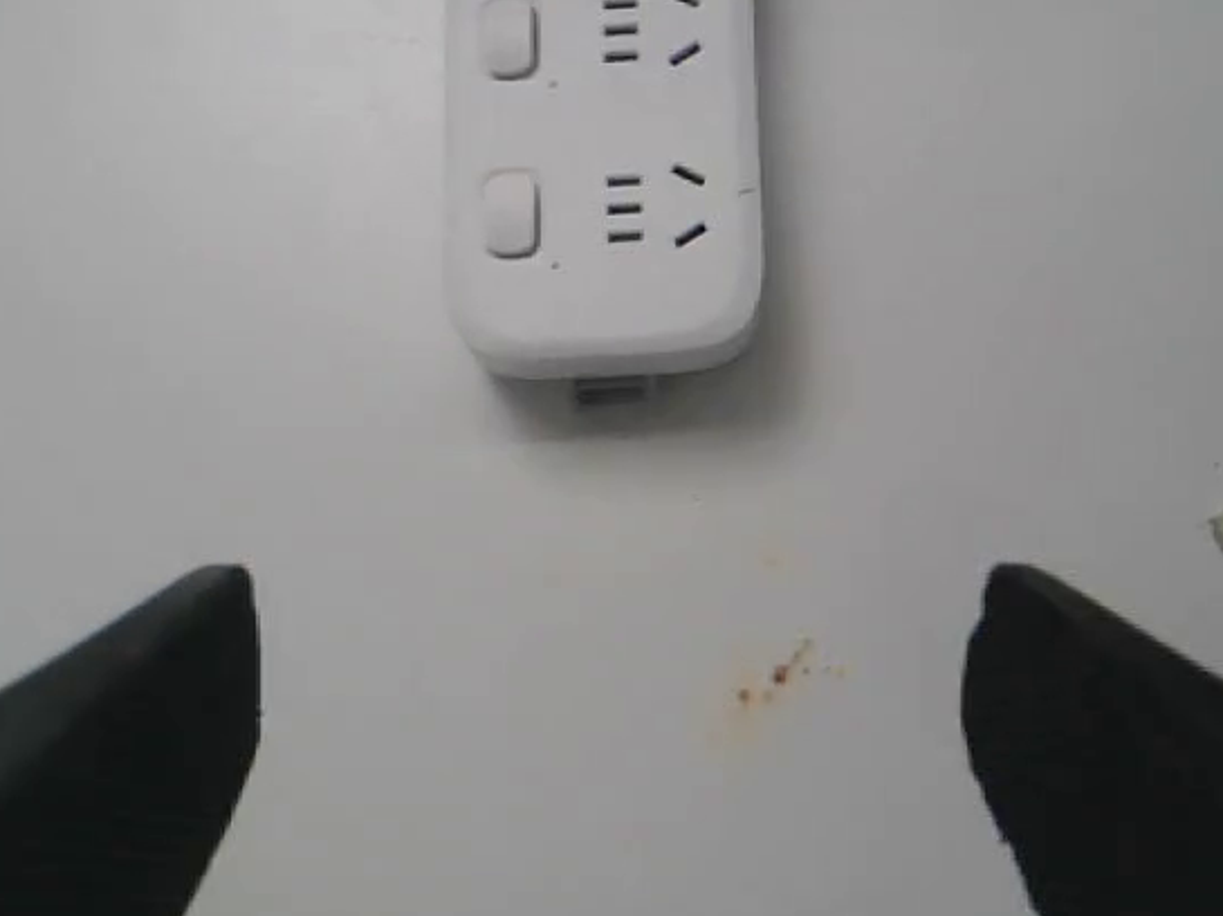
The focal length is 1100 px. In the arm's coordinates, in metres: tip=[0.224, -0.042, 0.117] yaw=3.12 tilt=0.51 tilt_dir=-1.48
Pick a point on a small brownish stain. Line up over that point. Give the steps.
Small brownish stain: at (777, 679)
Spot straight below the gripper: (654, 622)
Gap right in the picture ≈ 0.028 m
Gap up in the picture ≈ -0.012 m
Picture right, in the arm's axes = (cos(yaw), sin(yaw)) = (cos(3.12), sin(3.12)) = (-1.000, 0.022)
Picture up, in the arm's axes = (-sin(yaw), cos(yaw)) = (-0.022, -1.000)
Move = gap right × picture right + gap up × picture up = 0.028 × (-1.000, 0.022) + (-0.012) × (-0.022, -1.000) = (-0.028, 0.013) m
New position = tip + move = (0.224, -0.042) + (-0.028, 0.013) = (0.196, -0.029) m
Length of the move = √((-0.028)² + 0.013²) = 0.031 m
Lined up before moving (within 0.02 m)? 0.031 ≥ 0.02, so no
